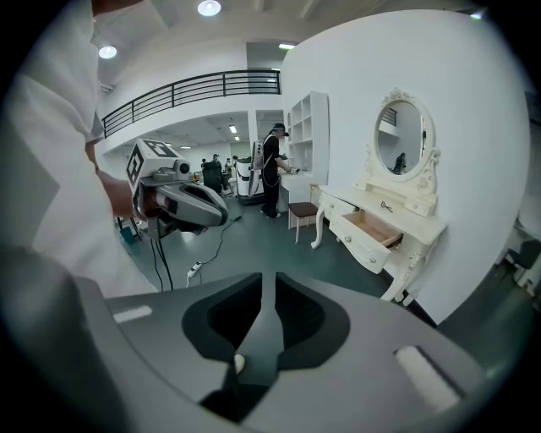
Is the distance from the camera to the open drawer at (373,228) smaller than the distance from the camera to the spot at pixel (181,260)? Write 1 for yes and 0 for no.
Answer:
1
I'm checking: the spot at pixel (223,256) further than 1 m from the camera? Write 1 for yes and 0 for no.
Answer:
1
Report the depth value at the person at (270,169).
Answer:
It's about 2.02 m away.
